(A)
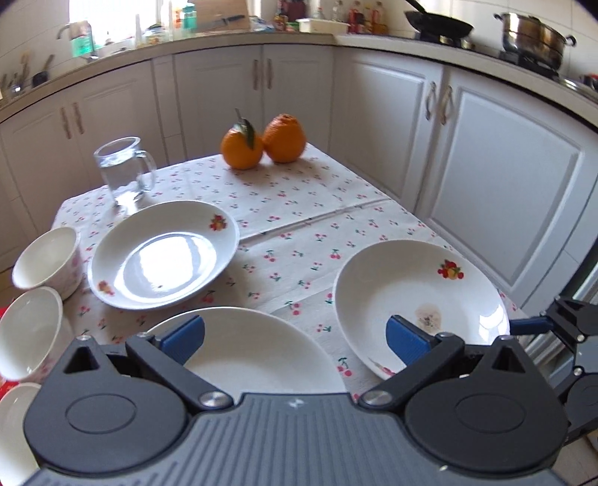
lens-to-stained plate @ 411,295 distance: 27.3 centimeters
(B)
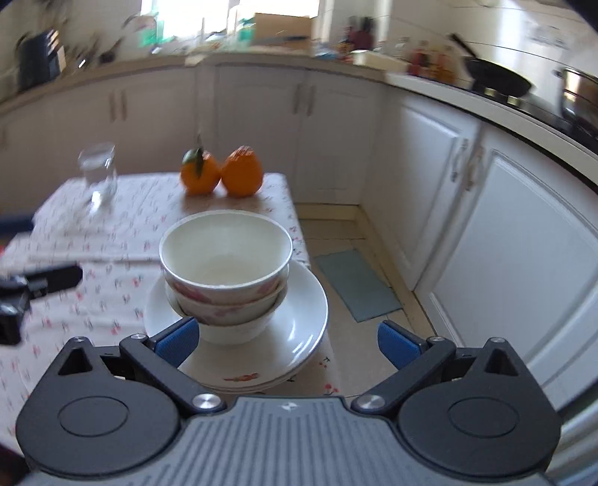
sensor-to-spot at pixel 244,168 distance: 47.5 centimeters
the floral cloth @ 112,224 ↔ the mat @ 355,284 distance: 96.3 centimeters
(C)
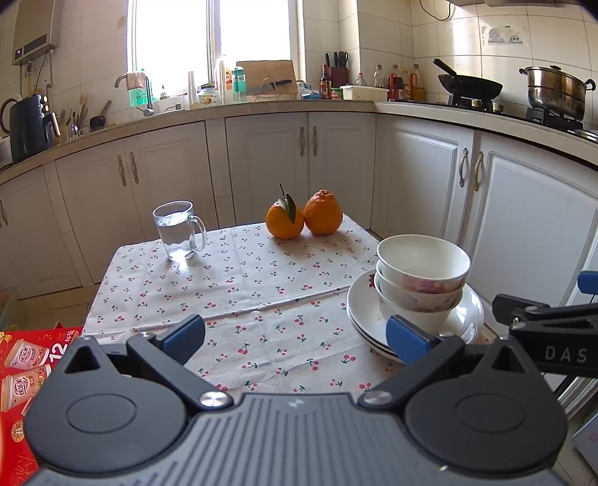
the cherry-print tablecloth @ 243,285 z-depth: 44.3 centimeters
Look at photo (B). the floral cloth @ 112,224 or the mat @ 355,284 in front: the floral cloth
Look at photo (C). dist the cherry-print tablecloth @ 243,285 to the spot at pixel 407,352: 35.5 centimeters
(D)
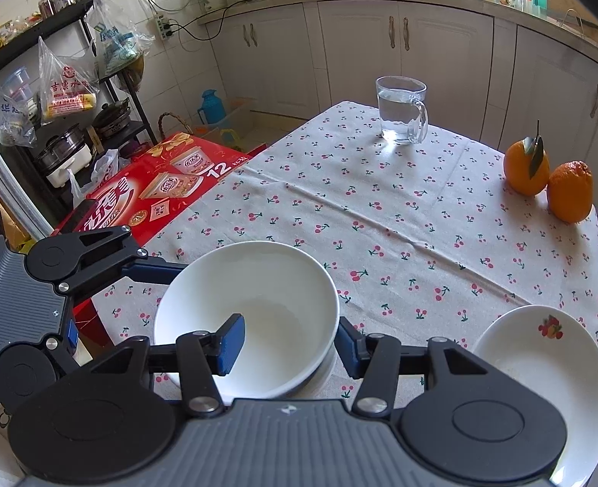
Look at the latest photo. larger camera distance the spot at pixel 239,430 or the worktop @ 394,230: the worktop @ 394,230
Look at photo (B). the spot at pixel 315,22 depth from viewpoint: 117.9 centimeters
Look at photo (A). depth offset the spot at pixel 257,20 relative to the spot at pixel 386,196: 72.9 centimeters
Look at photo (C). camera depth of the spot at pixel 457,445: 3.6 centimeters
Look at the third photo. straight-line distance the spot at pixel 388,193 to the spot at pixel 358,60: 84.2 centimeters
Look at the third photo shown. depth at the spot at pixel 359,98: 123.3 centimeters
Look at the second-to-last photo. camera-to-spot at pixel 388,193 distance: 135.1 centimeters
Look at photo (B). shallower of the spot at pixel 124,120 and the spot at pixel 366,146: the spot at pixel 124,120
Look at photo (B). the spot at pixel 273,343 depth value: 25.0 centimeters
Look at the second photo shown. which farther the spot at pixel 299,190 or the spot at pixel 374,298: the spot at pixel 299,190
